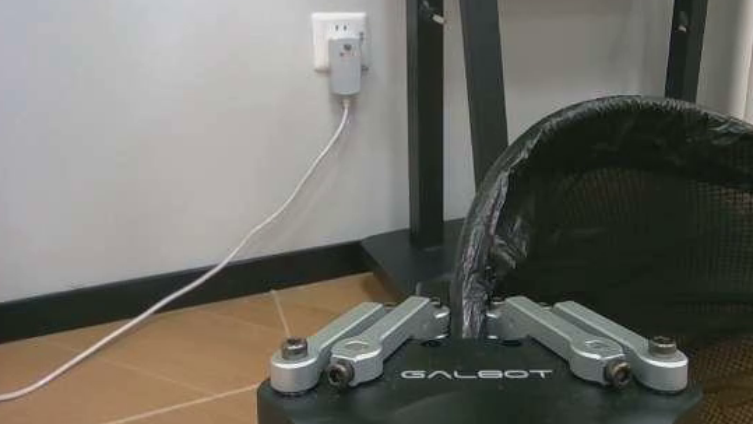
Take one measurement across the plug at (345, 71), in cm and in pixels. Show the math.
True size ≈ 8.6 cm
Edges: (343, 36), (347, 95)
Apparent size = √((347 - 343)² + (95 - 36)²) = 59 px
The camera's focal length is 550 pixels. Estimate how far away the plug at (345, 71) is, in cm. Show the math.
Distance from the camera = focal length × true size / apparent size = 550 × 8.6 / 59 = 80.2 cm
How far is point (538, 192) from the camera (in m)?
0.243
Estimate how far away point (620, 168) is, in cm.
26.3
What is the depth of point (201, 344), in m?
0.746
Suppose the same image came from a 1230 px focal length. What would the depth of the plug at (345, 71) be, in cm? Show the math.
Distance from the camera = focal length × true size / apparent size = 1230 × 8.6 / 59 = 179.3 cm
